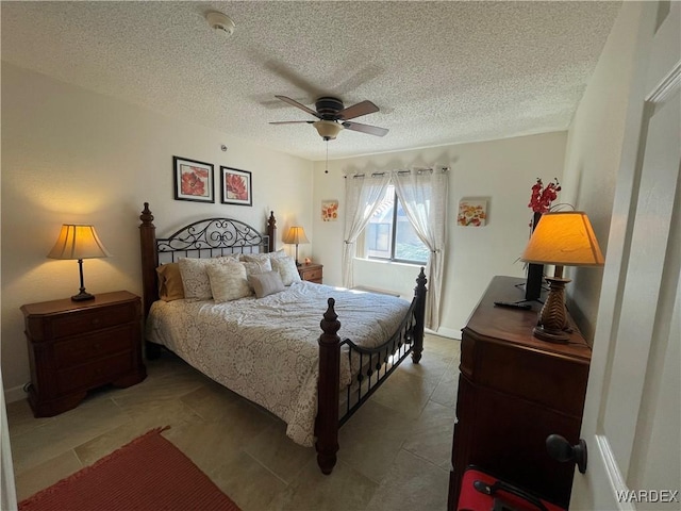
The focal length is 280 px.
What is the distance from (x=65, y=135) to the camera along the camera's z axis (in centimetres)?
227

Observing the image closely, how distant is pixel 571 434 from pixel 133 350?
3028mm

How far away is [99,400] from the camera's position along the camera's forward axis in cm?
224

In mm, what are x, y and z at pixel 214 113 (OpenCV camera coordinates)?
(-1244, -1401, 2740)

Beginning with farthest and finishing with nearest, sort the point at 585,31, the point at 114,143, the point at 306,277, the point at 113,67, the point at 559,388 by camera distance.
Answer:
the point at 306,277, the point at 114,143, the point at 113,67, the point at 585,31, the point at 559,388

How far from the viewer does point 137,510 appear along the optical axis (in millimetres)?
1424

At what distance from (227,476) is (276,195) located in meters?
3.36

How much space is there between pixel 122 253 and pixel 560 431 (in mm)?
3409

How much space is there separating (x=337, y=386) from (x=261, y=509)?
71cm

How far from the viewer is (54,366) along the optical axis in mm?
2031

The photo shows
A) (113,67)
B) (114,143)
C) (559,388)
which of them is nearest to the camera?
(559,388)

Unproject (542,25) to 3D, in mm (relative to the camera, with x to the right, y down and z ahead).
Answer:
(1050, -1200, 1447)

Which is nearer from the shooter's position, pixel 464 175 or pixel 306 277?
pixel 464 175

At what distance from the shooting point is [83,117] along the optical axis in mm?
2344

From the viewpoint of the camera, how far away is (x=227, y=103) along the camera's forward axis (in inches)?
98.5

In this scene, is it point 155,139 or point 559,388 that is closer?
point 559,388

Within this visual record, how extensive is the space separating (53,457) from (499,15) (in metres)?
3.55

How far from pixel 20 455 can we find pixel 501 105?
4285 mm

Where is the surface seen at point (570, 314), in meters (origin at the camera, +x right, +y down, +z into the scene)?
(1.34, 0.34, 1.62)

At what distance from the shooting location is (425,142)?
11.5 ft

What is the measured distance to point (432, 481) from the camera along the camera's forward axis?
1648 millimetres

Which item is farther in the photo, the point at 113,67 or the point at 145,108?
the point at 145,108

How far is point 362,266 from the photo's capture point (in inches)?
176
